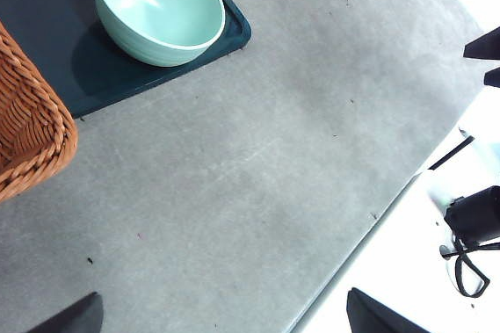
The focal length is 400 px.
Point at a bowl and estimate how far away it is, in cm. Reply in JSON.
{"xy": [163, 29], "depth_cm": 40.8}
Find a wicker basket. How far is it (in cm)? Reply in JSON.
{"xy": [7, 133], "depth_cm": 28.8}
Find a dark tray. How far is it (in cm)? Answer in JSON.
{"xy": [56, 28], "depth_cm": 35.7}
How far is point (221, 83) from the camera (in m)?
0.429
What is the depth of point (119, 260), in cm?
31.3
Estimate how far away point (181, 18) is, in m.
0.406
